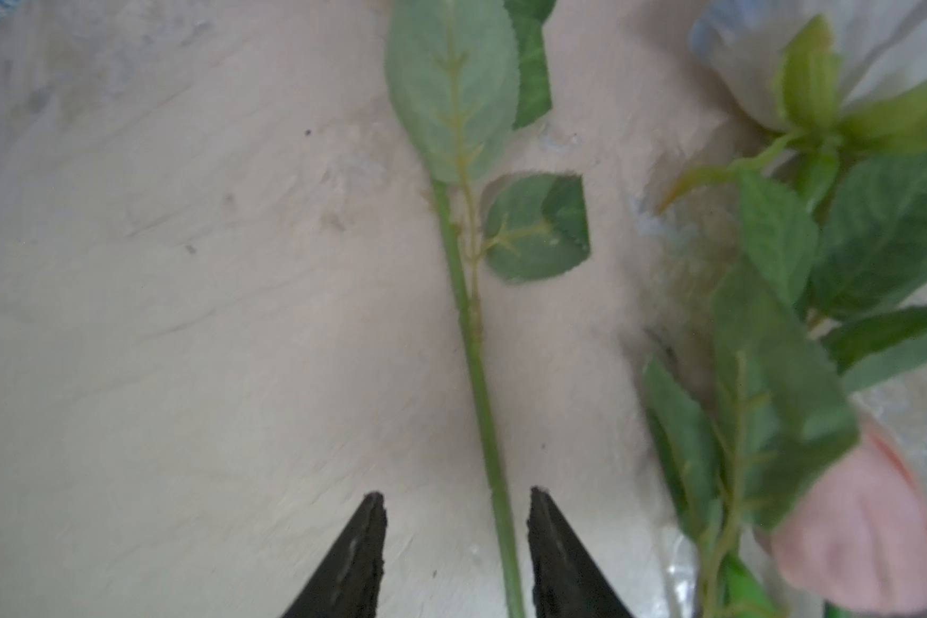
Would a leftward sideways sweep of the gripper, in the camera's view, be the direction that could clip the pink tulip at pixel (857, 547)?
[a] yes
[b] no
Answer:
[b]
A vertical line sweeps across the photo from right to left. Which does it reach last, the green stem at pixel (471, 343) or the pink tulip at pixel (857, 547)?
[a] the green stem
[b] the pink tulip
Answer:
[a]
